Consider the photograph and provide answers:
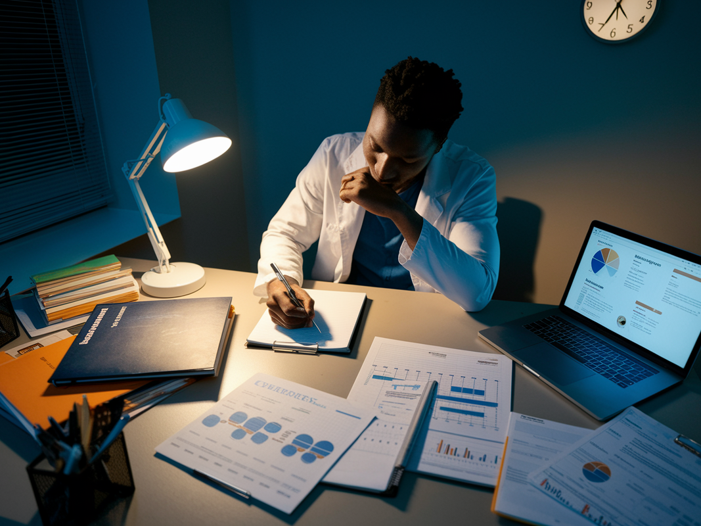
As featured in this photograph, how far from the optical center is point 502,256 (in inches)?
87.7

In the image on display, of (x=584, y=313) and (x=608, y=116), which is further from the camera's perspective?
(x=608, y=116)

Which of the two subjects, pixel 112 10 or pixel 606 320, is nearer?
pixel 606 320

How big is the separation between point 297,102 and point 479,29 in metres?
0.93

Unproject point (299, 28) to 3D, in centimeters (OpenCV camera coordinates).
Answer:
(-24, -111, 216)

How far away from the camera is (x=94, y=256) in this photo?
168 cm

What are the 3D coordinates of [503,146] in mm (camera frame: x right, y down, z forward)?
(708, -535, 2055)

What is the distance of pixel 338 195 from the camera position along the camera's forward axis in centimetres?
167

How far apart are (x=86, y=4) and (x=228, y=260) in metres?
1.28

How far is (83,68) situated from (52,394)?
1530 millimetres

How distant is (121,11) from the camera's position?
5.83 feet

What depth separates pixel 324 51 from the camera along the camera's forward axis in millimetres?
2161

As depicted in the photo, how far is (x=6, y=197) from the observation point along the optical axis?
171 cm

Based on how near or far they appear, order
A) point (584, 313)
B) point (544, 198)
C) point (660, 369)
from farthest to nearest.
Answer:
point (544, 198) → point (584, 313) → point (660, 369)

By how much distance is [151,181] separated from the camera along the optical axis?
2054mm

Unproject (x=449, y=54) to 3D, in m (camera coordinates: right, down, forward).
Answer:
(0.44, -0.93, 1.99)

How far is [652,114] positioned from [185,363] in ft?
6.55

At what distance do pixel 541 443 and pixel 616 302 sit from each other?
1.60ft

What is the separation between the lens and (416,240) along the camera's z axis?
122 cm

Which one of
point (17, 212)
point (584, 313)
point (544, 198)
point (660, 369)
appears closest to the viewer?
point (660, 369)

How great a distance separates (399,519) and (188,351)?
22.8 inches

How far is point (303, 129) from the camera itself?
2332 millimetres

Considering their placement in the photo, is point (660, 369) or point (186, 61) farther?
point (186, 61)
